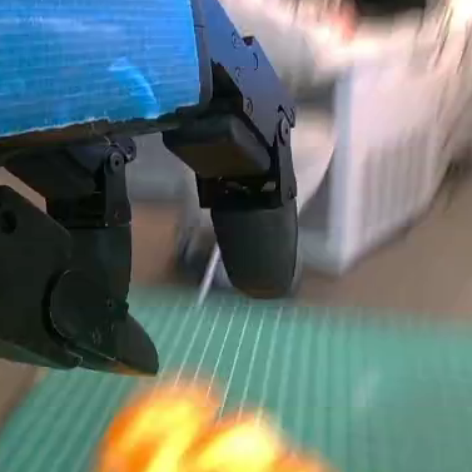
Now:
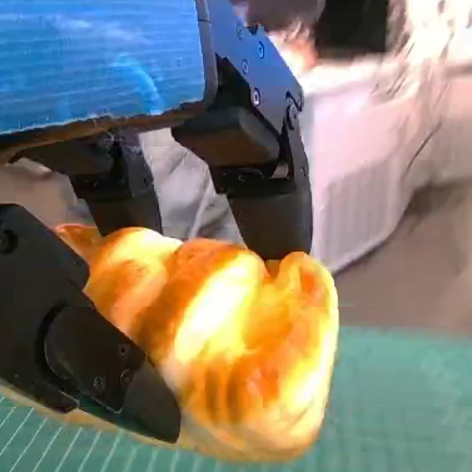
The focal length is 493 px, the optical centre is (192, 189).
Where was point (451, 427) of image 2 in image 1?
out of view
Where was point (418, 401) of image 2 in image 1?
out of view
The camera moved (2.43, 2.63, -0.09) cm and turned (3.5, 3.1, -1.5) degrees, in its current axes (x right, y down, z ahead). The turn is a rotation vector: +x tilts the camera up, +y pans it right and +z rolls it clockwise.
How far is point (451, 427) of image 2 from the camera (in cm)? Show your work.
Match in image 1: out of view, so can't triangulate
Depth by eye ≈ 23.1 cm
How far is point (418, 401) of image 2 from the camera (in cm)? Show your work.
Match in image 1: out of view, so can't triangulate
Depth by eye ≈ 24.7 cm
